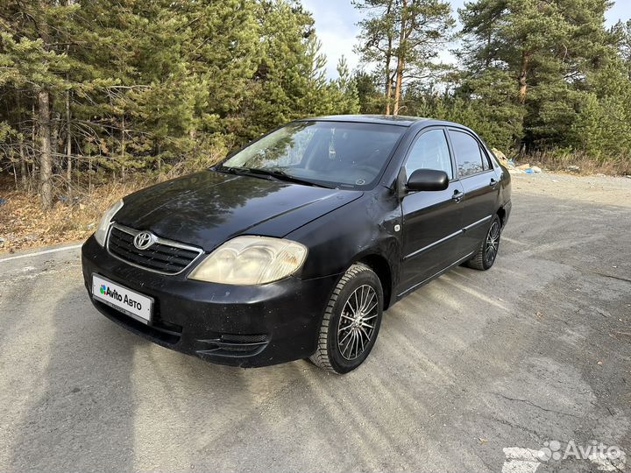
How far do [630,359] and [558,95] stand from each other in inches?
1023

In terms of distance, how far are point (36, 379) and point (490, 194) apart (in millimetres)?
4222

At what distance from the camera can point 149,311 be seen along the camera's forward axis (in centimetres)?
225

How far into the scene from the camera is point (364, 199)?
2760mm

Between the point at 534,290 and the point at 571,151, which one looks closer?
the point at 534,290

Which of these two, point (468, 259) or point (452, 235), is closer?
point (452, 235)

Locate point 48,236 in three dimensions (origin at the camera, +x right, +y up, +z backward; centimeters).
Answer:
(-359, -1, -570)

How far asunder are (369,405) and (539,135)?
28374 millimetres

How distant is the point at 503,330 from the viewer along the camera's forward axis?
11.3 ft

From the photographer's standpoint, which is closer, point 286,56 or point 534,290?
point 534,290

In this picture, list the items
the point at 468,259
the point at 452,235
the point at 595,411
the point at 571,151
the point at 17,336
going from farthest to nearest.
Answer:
1. the point at 571,151
2. the point at 468,259
3. the point at 452,235
4. the point at 17,336
5. the point at 595,411

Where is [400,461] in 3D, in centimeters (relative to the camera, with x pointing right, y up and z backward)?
(41, -107, -202)

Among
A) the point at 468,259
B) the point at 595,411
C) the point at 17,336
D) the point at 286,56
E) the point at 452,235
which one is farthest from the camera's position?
the point at 286,56

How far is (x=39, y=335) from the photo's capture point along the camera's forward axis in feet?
9.76

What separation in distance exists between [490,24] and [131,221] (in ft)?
96.5

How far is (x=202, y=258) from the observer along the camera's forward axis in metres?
2.22

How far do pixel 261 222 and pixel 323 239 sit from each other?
1.20ft

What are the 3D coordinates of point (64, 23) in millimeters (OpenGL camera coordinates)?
(-4062, 3452, -6848)

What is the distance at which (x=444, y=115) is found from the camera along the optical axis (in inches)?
899

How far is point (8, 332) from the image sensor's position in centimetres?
300

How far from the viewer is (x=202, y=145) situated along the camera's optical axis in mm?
10820

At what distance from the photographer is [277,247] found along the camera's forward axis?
2242 millimetres

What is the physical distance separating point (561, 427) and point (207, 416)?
1.92 m
